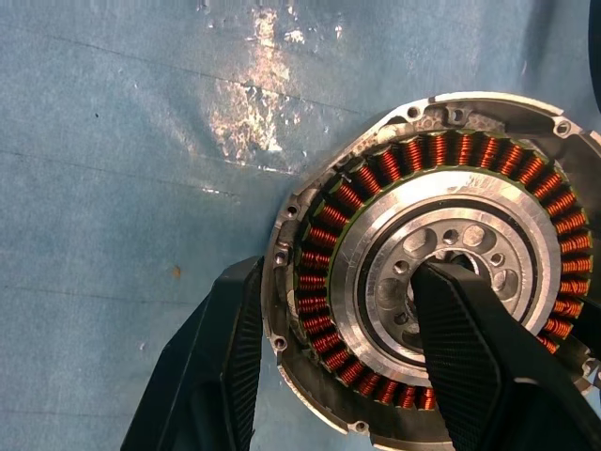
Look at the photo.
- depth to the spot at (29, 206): 4 inches
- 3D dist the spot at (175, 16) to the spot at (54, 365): 4 inches
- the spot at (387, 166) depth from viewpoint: 4 inches
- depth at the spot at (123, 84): 4 inches
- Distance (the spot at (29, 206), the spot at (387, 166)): 4 inches
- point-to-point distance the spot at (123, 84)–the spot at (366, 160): 3 inches
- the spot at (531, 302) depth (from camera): 4 inches
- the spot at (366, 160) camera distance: 4 inches
